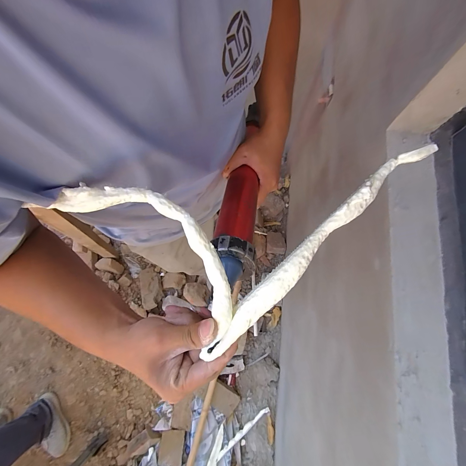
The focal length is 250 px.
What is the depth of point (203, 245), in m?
0.18
